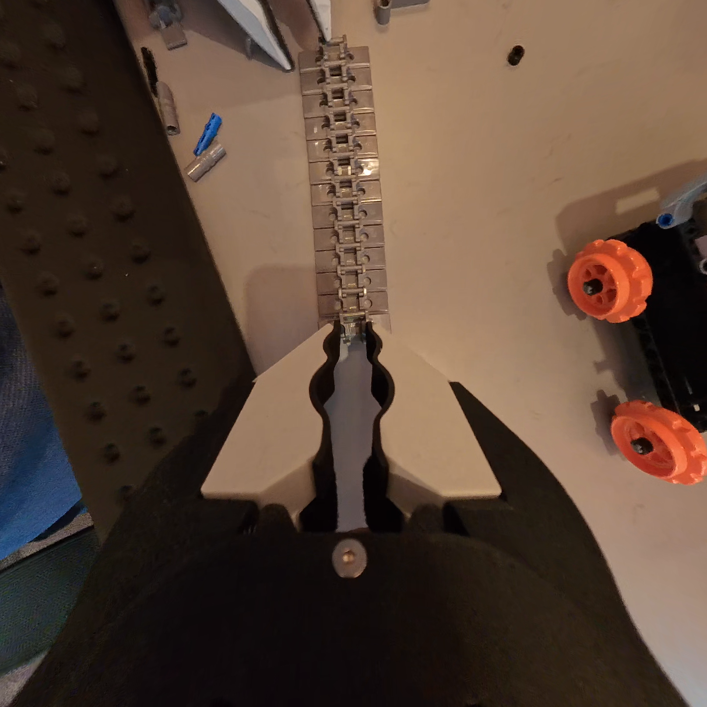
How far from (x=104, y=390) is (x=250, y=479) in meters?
0.126

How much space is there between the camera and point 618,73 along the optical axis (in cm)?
16.4

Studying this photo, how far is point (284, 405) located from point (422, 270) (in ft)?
0.381

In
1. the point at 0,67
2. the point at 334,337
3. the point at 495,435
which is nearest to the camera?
the point at 495,435

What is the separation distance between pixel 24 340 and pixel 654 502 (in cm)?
33.9

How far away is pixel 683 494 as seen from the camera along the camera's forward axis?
165 mm

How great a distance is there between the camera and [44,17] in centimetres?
14.2

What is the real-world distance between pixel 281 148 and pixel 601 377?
0.218 meters

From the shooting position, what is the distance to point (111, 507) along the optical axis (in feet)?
0.471

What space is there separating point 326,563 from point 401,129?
7.82 inches

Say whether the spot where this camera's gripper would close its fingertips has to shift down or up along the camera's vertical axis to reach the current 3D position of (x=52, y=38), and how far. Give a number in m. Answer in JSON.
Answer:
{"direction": "up", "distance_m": 0.136}

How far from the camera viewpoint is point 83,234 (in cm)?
14.3

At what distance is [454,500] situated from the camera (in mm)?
63

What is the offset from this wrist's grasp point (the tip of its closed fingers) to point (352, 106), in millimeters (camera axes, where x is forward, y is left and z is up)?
(10, 1, 120)

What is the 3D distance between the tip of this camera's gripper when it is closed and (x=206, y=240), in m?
0.095

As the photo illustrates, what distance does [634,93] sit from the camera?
0.538ft

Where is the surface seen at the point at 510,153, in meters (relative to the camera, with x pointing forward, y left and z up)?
(0.164, -0.087, 0.111)

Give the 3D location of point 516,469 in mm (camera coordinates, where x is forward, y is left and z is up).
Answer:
(68, -38, -27)

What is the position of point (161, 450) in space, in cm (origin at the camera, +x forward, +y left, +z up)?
(14.4, 9.3, -4.7)

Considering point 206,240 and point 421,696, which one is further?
point 206,240

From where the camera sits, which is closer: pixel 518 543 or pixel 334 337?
pixel 518 543

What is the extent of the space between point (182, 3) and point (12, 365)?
23.5 cm

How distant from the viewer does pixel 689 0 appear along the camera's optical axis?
0.164 meters

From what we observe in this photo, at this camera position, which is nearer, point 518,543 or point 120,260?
point 518,543

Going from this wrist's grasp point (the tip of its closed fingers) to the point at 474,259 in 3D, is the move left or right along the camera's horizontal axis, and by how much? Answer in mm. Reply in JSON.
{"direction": "right", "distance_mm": 67}

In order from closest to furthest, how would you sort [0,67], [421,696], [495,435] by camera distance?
[421,696] < [495,435] < [0,67]

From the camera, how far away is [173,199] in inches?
5.95
